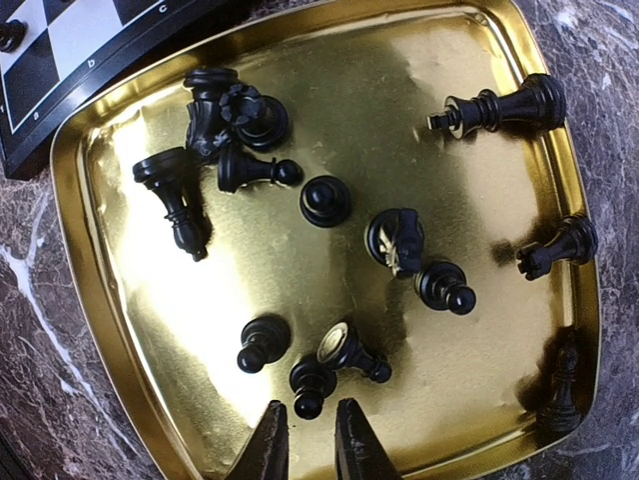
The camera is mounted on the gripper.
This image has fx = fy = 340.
### Find the distance between the spot at pixel 205,147 and the camera. Answer in a sentence.
The depth of the spot at pixel 205,147 is 4.0 inches.

### Find the distance between the spot at pixel 386,19 and the camera. Answer in a sentence.
The depth of the spot at pixel 386,19 is 3.8 inches.

### Find the distance between the spot at pixel 258,305 and the camera. Answer in a sentence.
The depth of the spot at pixel 258,305 is 4.4 inches.

